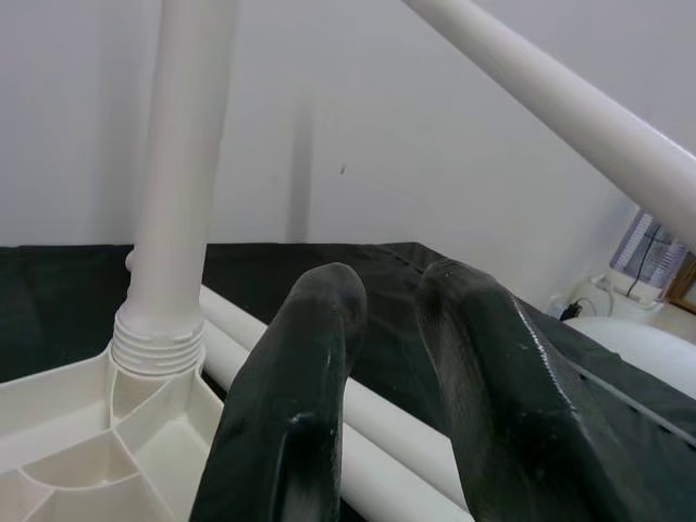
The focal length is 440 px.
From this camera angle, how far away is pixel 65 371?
0.222 m

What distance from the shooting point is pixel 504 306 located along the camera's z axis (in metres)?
0.072

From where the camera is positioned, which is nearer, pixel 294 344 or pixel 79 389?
pixel 294 344

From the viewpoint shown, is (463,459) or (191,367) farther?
(191,367)

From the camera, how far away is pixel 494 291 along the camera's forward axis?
0.247 feet

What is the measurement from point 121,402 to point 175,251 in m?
0.089

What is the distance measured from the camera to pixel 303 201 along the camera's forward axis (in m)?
0.512

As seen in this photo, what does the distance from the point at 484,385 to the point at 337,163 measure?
0.483 m

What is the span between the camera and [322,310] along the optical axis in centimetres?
7.4

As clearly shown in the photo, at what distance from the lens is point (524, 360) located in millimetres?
61

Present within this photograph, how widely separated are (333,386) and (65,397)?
22.7 centimetres

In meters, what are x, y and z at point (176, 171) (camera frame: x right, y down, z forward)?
(-0.080, -0.041, 0.199)

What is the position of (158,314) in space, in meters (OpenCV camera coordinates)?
(-0.100, 0.027, 0.225)

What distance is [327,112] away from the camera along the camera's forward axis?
48.2 cm

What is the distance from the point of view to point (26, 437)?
0.719 ft

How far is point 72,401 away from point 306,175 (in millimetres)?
332

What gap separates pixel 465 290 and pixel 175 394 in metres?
0.212

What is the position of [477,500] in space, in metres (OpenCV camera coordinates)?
(0.019, 0.037, 0.067)

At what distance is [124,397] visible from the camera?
9.09 inches

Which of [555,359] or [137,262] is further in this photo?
[137,262]

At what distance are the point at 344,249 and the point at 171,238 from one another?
388mm
